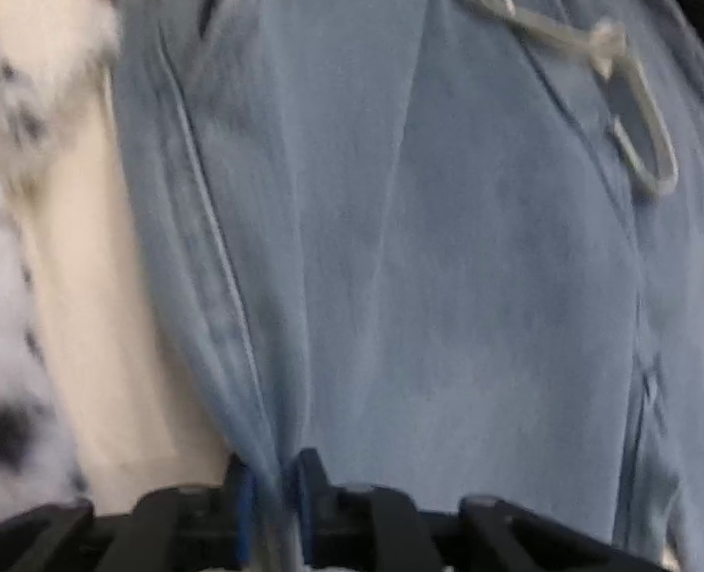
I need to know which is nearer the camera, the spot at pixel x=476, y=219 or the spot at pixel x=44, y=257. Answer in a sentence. In this photo, of the spot at pixel x=476, y=219 and the spot at pixel x=44, y=257, the one closer to the camera is the spot at pixel x=44, y=257.
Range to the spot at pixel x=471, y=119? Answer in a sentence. The camera sees the spot at pixel x=471, y=119 at a depth of 25.0 centimeters.
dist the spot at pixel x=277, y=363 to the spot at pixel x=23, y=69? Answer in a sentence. The spot at pixel x=277, y=363 and the spot at pixel x=23, y=69 are 11.3 centimeters apart.
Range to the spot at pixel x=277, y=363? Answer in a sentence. Measured from the camera, the spot at pixel x=277, y=363 is 13.6 centimeters away.
